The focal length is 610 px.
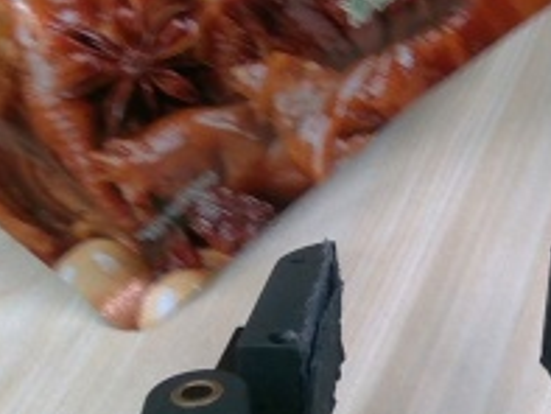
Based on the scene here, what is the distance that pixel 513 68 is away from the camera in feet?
0.730

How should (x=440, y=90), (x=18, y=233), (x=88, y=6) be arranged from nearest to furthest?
(x=88, y=6) → (x=18, y=233) → (x=440, y=90)

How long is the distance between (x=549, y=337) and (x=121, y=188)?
0.354ft

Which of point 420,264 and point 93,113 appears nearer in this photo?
point 93,113

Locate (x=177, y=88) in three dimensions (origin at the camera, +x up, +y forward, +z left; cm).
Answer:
(2.9, 15.8, 2.3)

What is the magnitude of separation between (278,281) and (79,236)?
92 mm

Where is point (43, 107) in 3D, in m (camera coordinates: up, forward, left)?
(0.022, 0.150, 0.050)

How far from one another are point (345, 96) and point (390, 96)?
0.012 meters

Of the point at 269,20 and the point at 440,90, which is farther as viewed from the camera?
the point at 440,90

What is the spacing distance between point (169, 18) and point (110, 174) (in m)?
0.040

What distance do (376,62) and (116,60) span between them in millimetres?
63

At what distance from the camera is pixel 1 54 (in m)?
0.145

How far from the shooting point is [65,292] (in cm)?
18.4

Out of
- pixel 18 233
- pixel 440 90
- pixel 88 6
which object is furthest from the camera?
pixel 440 90

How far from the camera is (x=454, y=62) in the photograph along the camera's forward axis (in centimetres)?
15.7

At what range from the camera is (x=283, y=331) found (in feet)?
0.248

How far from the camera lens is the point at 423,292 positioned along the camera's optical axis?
0.558ft

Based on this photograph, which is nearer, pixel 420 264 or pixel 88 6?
pixel 88 6

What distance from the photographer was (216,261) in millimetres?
177

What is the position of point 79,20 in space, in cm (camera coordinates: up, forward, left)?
(4.0, 14.6, 4.1)

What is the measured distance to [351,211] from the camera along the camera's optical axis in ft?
0.624

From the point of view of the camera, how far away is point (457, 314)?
0.165 metres
